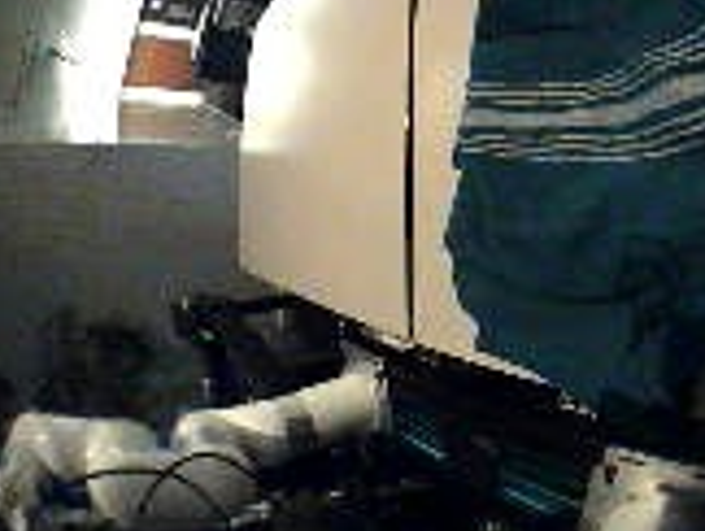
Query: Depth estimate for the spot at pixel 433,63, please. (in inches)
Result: I'd say 12.7 in.
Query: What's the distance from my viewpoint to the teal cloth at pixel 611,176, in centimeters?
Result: Close to 15.4 cm.
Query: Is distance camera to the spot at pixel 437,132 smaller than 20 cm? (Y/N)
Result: N
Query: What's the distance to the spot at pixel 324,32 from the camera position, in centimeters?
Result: Approximately 55.1 cm.
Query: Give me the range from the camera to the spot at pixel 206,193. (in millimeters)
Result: I'd estimate 1995 mm.
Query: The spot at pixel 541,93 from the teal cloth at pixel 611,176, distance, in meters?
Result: Just about 0.094 m.
